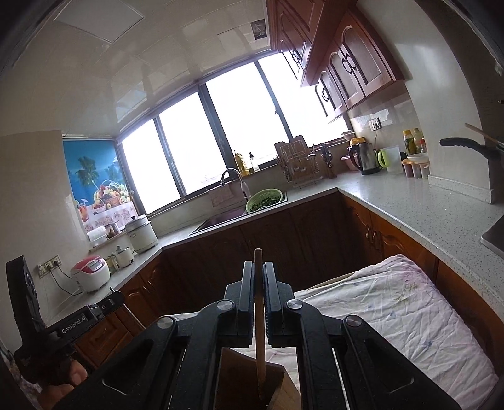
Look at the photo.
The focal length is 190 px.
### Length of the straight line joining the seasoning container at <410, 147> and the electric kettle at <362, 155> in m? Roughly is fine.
roughly 0.38 m

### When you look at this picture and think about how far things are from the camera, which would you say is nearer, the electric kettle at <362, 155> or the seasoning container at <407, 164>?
The seasoning container is in front.

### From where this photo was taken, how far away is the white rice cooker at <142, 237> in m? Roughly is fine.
I'd estimate 1.53 m.

